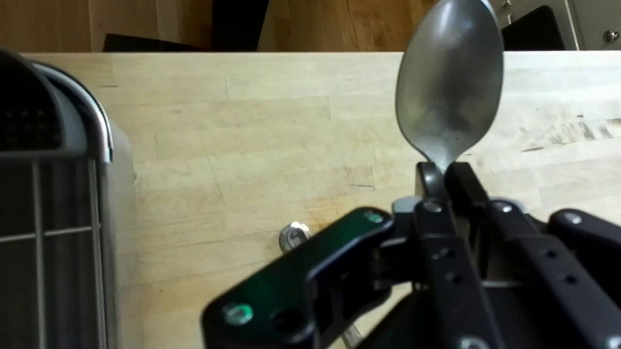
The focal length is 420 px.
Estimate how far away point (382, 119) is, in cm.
41.4
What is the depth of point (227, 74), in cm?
36.7
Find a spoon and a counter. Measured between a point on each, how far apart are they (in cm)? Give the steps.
Spoon: at (450, 71), depth ≈ 17.0 cm
Counter: at (238, 167), depth ≈ 35.7 cm
Difference across the image ≈ 15.2 cm
Depth difference = 35.7 - 17.0 = 18.7 cm
Total distance = √(difference across the image² + depth difference²) = √(15.2² + 18.7²) = 24.1 cm
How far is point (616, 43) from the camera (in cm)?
99.9
